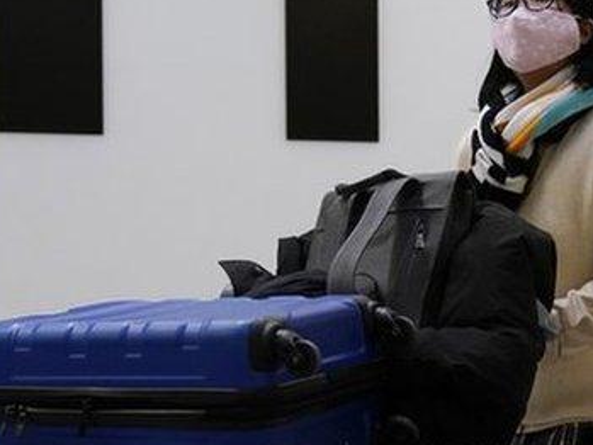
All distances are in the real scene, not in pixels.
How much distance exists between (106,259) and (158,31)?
631 millimetres

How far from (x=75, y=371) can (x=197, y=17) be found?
2.82 metres

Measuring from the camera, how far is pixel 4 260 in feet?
14.4

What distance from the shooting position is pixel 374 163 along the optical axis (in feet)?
16.3

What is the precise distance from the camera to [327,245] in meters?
2.34

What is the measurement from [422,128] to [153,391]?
3278 mm

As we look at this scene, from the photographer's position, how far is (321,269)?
91.8 inches

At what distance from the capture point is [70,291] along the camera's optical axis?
176 inches

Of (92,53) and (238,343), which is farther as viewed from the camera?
(92,53)

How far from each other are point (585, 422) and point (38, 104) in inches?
86.7

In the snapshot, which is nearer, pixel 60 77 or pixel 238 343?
pixel 238 343

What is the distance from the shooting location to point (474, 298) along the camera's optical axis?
6.75 feet

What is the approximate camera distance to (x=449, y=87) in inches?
202

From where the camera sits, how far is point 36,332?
6.55 ft

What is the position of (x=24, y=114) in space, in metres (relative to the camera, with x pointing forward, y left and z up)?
(4.43, 0.69, 0.28)

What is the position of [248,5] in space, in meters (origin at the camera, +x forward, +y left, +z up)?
(4.75, 0.13, 0.60)

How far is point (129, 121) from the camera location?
4562 mm

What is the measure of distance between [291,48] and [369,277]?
2.72m

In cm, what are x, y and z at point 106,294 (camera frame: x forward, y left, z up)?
(452, 50, -19)

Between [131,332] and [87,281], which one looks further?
[87,281]

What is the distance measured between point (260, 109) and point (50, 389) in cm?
285
